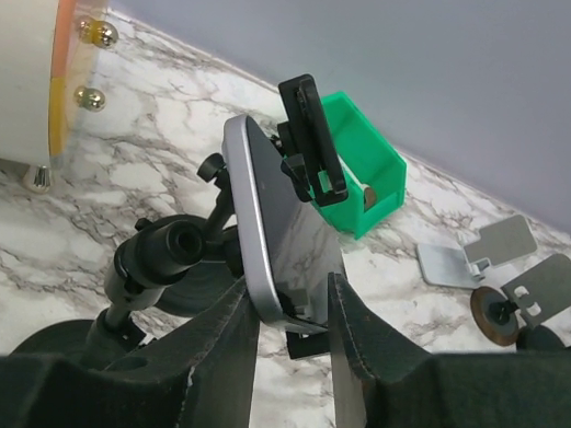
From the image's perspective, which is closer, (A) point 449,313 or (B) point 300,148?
(B) point 300,148

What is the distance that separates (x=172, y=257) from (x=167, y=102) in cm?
39.3

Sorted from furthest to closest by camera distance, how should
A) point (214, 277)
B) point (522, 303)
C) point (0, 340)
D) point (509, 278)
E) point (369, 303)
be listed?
point (509, 278)
point (522, 303)
point (369, 303)
point (214, 277)
point (0, 340)

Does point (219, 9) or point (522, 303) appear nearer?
point (522, 303)

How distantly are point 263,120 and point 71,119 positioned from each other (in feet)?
0.896

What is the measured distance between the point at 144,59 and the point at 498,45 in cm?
48.7

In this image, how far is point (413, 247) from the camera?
0.624 metres

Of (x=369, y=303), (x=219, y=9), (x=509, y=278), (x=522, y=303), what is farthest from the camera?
(x=509, y=278)

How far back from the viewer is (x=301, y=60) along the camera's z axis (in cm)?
65.2

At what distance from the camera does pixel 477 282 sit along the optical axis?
642 mm

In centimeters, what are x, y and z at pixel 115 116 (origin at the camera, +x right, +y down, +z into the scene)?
(-19.8, -11.4, 51.7)

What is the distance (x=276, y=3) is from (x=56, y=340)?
0.486 metres

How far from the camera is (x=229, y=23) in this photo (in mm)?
622

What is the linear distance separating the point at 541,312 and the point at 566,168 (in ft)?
1.074

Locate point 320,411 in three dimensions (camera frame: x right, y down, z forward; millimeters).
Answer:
(36, 201, 428)

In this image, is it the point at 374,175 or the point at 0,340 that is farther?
the point at 374,175

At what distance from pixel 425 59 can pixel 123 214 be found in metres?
0.466

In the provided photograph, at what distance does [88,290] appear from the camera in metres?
0.397

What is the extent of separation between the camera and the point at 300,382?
1.429 feet

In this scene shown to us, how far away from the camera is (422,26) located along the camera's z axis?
1.919 feet

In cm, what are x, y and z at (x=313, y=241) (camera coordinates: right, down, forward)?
(1.3, 1.3, 19.9)

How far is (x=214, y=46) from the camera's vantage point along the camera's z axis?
2.141 ft

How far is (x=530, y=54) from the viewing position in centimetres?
59.1
